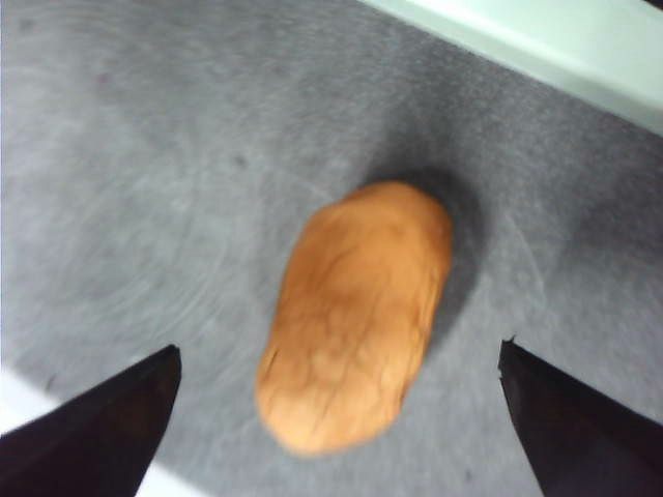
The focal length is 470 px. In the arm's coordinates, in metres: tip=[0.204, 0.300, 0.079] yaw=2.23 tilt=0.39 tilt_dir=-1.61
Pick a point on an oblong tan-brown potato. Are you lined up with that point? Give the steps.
Oblong tan-brown potato: at (367, 269)
Where the gripper would land: (354, 346)
Error right in the picture ≈ 0.004 m
Error up in the picture ≈ 0.023 m
Picture right, in the arm's axes = (cos(yaw), sin(yaw)) = (cos(2.23), sin(2.23)) = (-0.612, 0.790)
Picture up, in the arm's axes = (-sin(yaw), cos(yaw)) = (-0.790, -0.612)
Move = error right * picture right + error up * picture up = 0.004 * (-0.612, 0.790) + 0.023 * (-0.790, -0.612) = (-0.021, -0.011) m
New position = tip + move = (0.204, 0.300) + (-0.021, -0.011) = (0.183, 0.289) m
Length of the move = sqrt((-0.021)^2 + (-0.011)^2) = 0.024 m
Lined up (within 0.02 m)? 0.024 >= 0.02, so no
